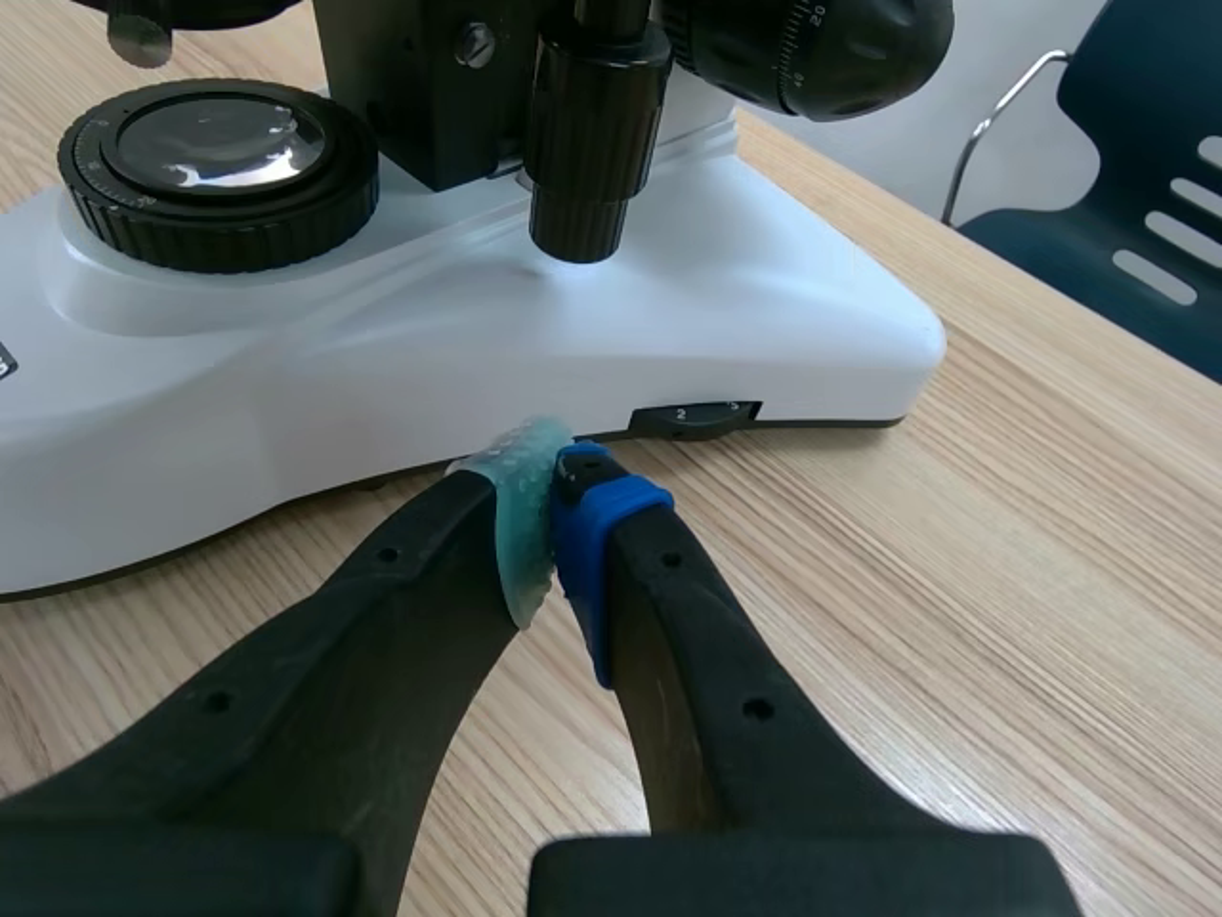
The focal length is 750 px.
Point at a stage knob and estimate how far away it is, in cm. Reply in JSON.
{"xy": [579, 148], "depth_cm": 14.6}
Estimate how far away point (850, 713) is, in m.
0.198
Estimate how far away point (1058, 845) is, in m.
0.184
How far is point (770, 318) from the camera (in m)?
0.222
